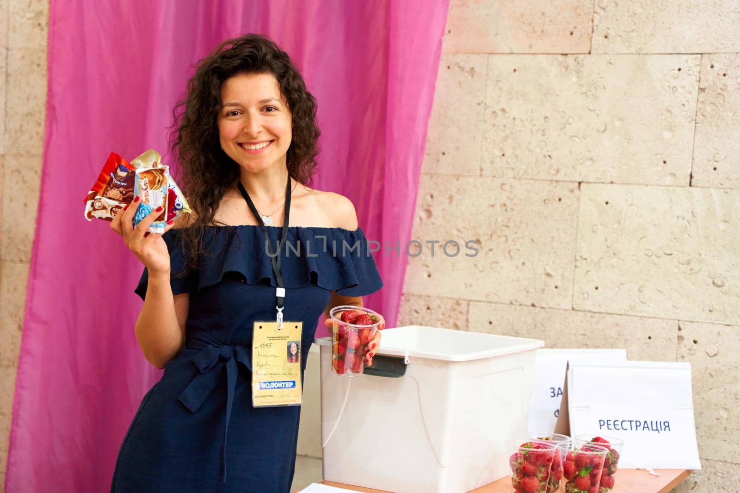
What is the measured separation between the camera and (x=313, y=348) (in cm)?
227

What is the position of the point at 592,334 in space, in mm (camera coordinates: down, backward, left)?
(248, -2010, -628)

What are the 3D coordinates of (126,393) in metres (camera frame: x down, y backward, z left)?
(0.43, -2.10, 0.72)

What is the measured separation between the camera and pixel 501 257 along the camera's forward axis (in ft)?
6.87

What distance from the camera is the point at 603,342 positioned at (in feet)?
6.56

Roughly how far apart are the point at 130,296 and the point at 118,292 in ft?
0.21

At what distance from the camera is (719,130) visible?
1.89 meters

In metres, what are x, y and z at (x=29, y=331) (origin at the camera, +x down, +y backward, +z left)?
(0.25, -2.09, 1.00)

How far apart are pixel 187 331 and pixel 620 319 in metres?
1.18

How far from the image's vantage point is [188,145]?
5.31 ft

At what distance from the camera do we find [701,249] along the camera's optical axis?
191 centimetres

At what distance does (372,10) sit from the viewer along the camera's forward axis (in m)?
2.06

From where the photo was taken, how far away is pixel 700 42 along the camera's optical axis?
190cm

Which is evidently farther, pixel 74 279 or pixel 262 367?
pixel 74 279

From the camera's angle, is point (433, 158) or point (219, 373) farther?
point (433, 158)

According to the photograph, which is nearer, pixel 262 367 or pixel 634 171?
pixel 262 367

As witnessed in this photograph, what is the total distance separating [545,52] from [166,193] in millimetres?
1235

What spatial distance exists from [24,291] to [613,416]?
1.95 metres

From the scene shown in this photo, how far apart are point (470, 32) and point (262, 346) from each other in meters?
1.20

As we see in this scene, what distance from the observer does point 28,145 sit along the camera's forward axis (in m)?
2.44

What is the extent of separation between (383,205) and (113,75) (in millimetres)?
886
